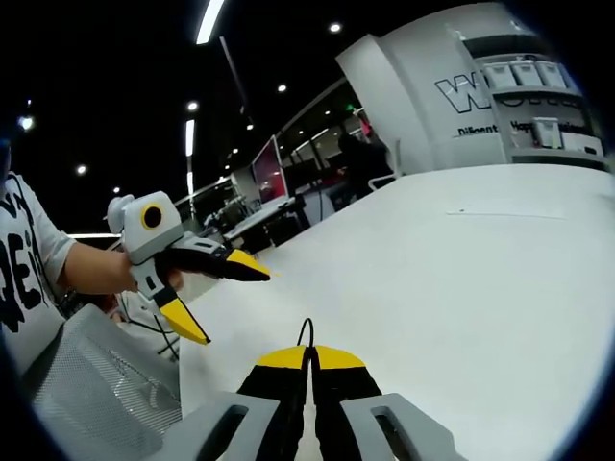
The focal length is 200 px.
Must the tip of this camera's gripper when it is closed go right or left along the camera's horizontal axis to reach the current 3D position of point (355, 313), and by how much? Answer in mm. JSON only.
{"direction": "right", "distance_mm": 51}

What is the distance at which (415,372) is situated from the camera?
126 millimetres

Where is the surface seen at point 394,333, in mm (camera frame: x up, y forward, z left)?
(-90, 176, -85)

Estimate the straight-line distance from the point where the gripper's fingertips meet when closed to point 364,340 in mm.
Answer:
88

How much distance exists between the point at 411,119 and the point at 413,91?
37.1 centimetres

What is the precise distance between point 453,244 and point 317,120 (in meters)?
4.113

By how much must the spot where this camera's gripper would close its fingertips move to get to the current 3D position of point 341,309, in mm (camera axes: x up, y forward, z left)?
(-22, 122, -37)

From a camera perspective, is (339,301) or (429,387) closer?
(429,387)

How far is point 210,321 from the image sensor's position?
1.137 ft

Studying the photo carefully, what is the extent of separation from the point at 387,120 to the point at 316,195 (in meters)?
1.265

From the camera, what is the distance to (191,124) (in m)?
2.104

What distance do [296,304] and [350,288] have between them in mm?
85

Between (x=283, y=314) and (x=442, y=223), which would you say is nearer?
(x=283, y=314)

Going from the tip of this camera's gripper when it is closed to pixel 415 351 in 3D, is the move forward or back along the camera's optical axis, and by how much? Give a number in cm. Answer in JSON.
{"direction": "forward", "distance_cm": 2.0}

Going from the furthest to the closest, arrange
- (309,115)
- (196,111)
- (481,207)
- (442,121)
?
1. (309,115)
2. (196,111)
3. (442,121)
4. (481,207)

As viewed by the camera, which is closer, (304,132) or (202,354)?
(202,354)

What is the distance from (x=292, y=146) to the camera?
4.248 meters

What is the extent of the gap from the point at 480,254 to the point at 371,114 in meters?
2.469

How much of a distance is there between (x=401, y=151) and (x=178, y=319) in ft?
8.128

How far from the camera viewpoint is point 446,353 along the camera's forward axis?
0.125 metres

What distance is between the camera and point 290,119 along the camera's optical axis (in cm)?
363.9

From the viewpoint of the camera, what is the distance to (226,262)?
19.6 cm

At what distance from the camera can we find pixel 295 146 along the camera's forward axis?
165.84 inches

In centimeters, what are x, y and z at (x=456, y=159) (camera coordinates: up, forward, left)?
(47.0, 84.5, -82.5)

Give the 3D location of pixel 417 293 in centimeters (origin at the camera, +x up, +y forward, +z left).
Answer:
(-5.9, 21.2, -12.8)

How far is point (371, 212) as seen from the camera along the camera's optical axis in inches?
23.38

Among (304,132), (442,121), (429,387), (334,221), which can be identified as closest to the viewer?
(429,387)
